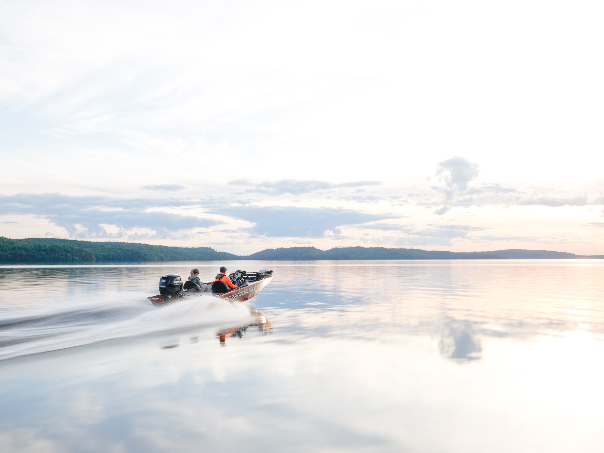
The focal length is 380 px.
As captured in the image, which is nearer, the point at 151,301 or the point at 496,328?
the point at 496,328

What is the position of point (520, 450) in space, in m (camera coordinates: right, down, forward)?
(3.41, 3.50, 6.04)

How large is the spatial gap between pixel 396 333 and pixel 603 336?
7.41m

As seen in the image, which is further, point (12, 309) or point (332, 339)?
point (12, 309)

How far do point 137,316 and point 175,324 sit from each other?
3.10m

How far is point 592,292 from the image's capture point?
29.5 meters

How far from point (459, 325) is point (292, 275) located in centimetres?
4088

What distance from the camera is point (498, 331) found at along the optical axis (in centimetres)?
1485

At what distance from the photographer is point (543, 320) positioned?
17198mm

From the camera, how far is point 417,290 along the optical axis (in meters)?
31.3

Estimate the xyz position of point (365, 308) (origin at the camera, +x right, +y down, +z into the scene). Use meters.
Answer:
(3.48, 4.52, 20.90)

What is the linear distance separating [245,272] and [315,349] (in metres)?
15.9

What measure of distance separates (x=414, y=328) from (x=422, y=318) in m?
2.42

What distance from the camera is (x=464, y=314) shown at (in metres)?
18.8

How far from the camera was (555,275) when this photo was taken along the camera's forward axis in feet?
180

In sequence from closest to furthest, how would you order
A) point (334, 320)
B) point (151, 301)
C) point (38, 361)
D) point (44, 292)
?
point (38, 361) < point (334, 320) < point (151, 301) < point (44, 292)

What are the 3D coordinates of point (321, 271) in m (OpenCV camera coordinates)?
(3.53, 8.11, 68.68)

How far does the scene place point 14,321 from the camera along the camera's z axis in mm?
16024

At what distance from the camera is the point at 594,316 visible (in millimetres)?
18587

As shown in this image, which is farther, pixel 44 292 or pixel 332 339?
pixel 44 292

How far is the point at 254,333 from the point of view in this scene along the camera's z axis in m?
14.5

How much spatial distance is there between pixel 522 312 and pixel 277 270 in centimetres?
5841

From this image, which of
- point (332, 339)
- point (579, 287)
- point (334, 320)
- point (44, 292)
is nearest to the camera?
point (332, 339)
